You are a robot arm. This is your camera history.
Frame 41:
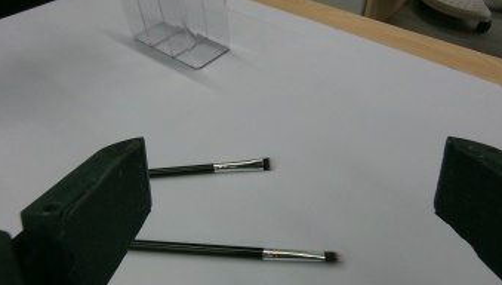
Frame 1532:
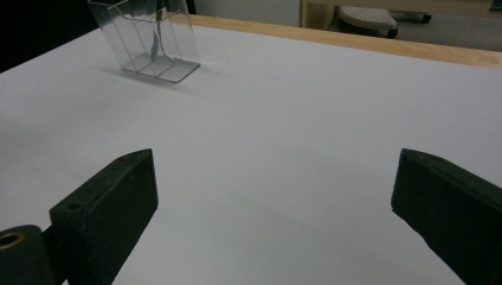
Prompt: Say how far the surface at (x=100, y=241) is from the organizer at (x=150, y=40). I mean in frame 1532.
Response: 32.3 cm

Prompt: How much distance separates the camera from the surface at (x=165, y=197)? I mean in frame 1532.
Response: 23.0 cm

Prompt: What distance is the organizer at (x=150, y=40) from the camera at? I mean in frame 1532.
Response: 32.9 cm

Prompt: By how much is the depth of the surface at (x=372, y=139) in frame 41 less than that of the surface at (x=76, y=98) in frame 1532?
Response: 7.8 cm

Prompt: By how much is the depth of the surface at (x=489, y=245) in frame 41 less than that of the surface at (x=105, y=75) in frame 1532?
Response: 33.1 cm

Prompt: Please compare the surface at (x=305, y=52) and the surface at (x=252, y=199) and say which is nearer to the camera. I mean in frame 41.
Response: the surface at (x=252, y=199)

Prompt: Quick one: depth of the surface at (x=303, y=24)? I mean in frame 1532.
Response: 144.6 cm

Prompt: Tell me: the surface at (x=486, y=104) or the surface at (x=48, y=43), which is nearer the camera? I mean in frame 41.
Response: the surface at (x=486, y=104)

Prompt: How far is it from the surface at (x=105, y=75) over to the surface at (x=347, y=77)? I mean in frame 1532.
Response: 36.2 cm

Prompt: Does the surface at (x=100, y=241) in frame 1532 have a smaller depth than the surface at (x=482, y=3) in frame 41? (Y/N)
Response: Y

